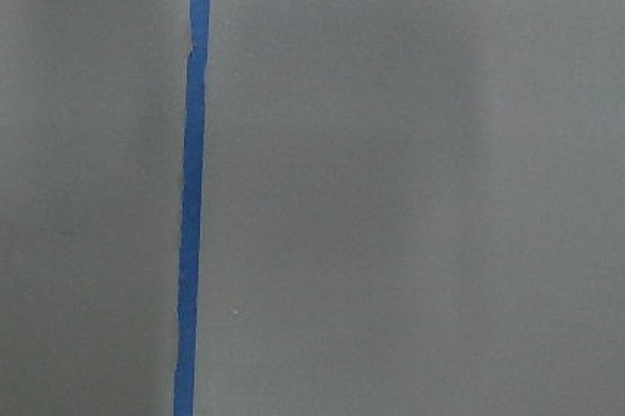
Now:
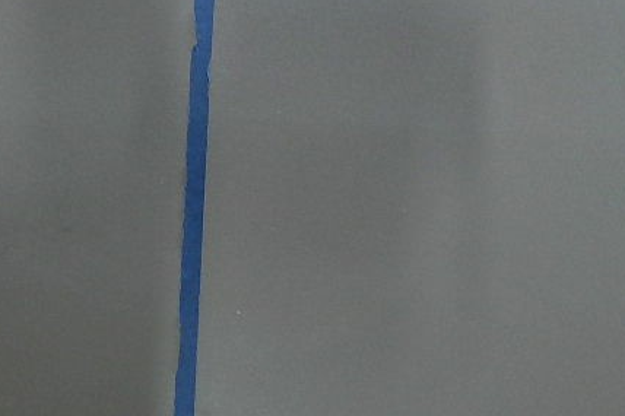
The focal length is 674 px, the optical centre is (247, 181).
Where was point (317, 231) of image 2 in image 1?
[312, 232]
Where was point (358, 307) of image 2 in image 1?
[353, 306]
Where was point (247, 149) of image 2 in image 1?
[243, 153]
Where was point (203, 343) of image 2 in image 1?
[202, 343]
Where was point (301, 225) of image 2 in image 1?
[296, 227]
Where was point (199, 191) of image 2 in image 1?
[196, 195]
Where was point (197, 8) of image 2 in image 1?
[193, 15]
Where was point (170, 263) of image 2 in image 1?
[168, 265]
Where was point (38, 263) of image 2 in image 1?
[39, 266]
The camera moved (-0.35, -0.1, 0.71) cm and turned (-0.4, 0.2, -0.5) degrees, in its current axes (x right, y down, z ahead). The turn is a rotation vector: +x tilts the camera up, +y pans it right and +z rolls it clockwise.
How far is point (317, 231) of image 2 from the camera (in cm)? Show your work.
In image 1: (312, 232)
Lens distortion: small
Without the rotation = (312, 232) rotated by (0.4, -0.2, 0.5) degrees = (309, 228)
Parallax in x = 309 − 317 = -8 px, too small to triangulate
Estimated depth ≈ 33.2 cm
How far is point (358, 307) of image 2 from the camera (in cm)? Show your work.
In image 1: (353, 306)
Lens distortion: small
Without the rotation = (353, 306) rotated by (0.4, -0.2, 0.5) degrees = (349, 302)
Parallax in x = 349 − 358 = -9 px, too small to triangulate
Estimated depth ≈ 33.2 cm
